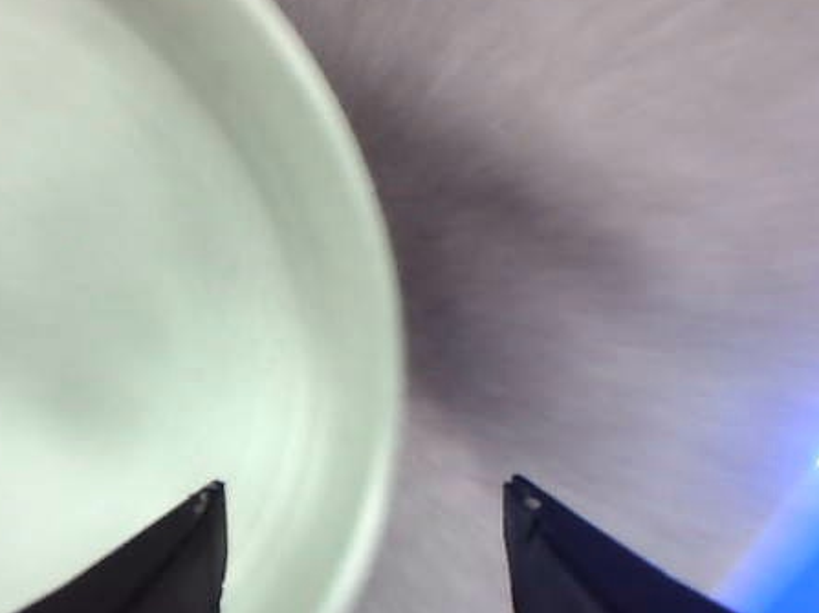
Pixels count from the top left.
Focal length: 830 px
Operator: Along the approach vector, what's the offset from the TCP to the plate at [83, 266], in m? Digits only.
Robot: 0.066
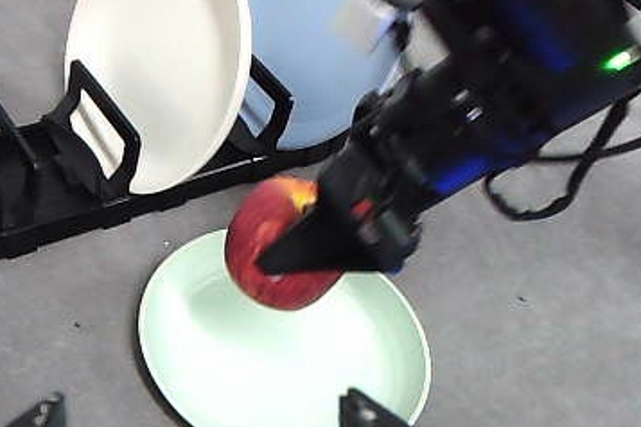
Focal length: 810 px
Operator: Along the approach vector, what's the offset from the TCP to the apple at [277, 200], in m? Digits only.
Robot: 0.354
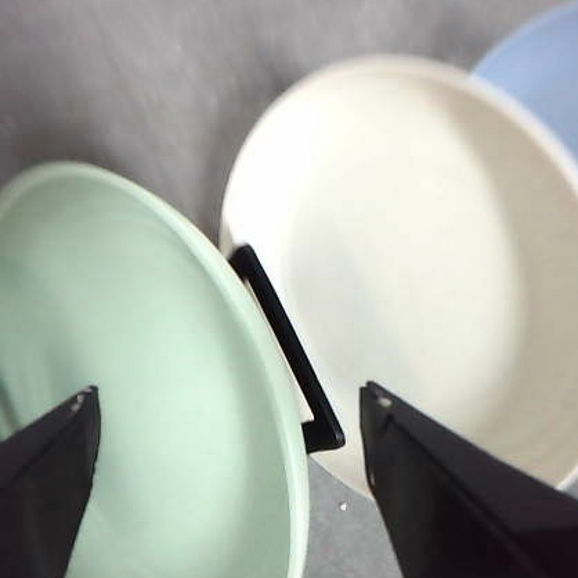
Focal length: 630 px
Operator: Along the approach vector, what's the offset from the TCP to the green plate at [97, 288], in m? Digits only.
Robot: 0.131
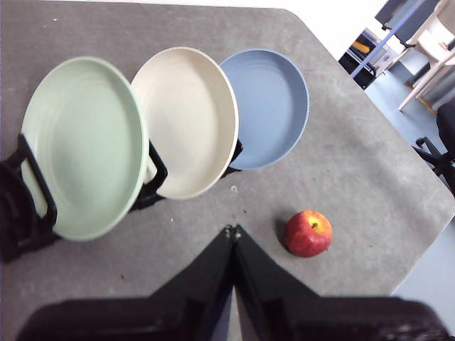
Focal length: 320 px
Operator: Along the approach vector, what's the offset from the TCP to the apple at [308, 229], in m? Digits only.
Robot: 0.324
